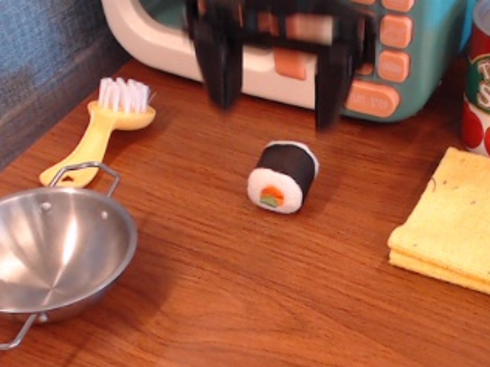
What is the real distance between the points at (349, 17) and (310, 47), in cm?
2.9
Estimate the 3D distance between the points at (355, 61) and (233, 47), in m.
0.070
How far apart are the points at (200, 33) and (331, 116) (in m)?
0.077
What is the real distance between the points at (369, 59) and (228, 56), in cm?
7.8
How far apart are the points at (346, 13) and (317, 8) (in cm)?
1.4
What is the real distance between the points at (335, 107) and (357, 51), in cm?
3.1
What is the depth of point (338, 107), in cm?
47.9
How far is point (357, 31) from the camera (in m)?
0.462
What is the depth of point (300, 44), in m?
0.468
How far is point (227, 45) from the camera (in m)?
0.481
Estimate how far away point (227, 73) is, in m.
0.492
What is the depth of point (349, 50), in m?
0.455
